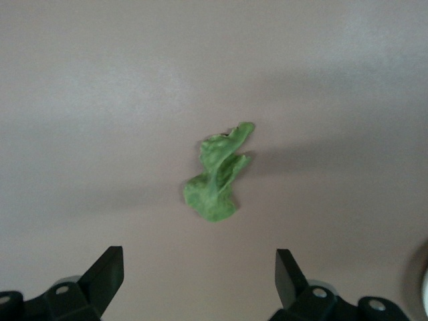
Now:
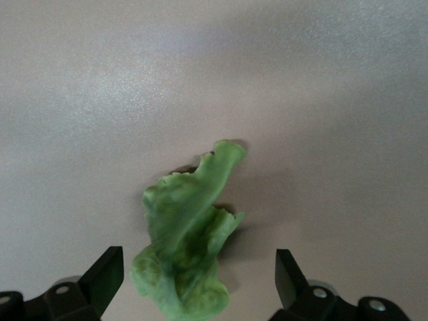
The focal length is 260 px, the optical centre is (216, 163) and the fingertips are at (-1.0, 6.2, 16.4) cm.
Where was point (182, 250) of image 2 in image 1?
[218, 172]
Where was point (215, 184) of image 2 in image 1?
[239, 140]
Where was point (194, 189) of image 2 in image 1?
[228, 141]
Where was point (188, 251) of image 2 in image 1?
[222, 172]
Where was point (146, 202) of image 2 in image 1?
[203, 147]
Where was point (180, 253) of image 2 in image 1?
[218, 173]
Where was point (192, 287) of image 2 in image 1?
[222, 189]
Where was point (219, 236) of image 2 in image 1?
[239, 165]
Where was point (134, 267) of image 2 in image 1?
[188, 184]
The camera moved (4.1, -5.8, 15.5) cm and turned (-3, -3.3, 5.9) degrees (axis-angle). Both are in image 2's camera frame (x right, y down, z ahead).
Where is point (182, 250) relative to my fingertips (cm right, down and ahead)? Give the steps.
Match in image 1: (218, 172)
Lens distortion: small
Corrected for the turn = (218, 172) rotated by (3, 3.3, -5.9) degrees = (233, 157)
Parallax in y = 157 - 250 = -93 px
Pixels from centre = 157 - 163 = -6 px
Depth = (focal length * move down - pixels from centre * move ahead) / parallax = (260 * (-5.8) - (-6) * 15.5) / (-93) = (-1508 - (-93)) / (-93) = -1415 / (-93) = 15.2 cm
Right of the camera = (x - centre x) * depth / focal length = (182 - 216) * 15.2 / 260 = -2.0 cm
Down from the camera = (y - centre y) * depth / focal length = (250 - 163) * 15.2 / 260 = 5.1 cm
Offset = (right, down, depth) - fingertips = (-2.0, 5.1, 15.2) - (-1.0, 6.2, 16.4) = (-1.0, -1.1, -1.2) cm
Between the fingers? maybe
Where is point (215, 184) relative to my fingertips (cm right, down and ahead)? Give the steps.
Match in image 1: (239, 140)
Lens distortion: small
Corrected for the turn = (239, 140) rotated by (3, 3.3, -5.9) degrees = (251, 123)
Parallax in y = 123 - 184 = -61 px
Pixels from centre = 123 - 163 = -40 px
Depth = (focal length * move down - pixels from centre * move ahead) / parallax = (260 * (-5.8) - (-40) * 15.5) / (-61) = (-1508 - (-620)) / (-61) = -888 / (-61) = 14.6 cm
Right of the camera = (x - centre x) * depth / focal length = (215 - 216) * 14.6 / 260 = -0.1 cm
Down from the camera = (y - centre y) * depth / focal length = (184 - 163) * 14.6 / 260 = 1.2 cm
Offset = (right, down, depth) - fingertips = (-0.1, 1.2, 14.6) - (-1.0, 6.2, 16.4) = (0.9, -5.0, -1.8) cm
Between the fingers? no
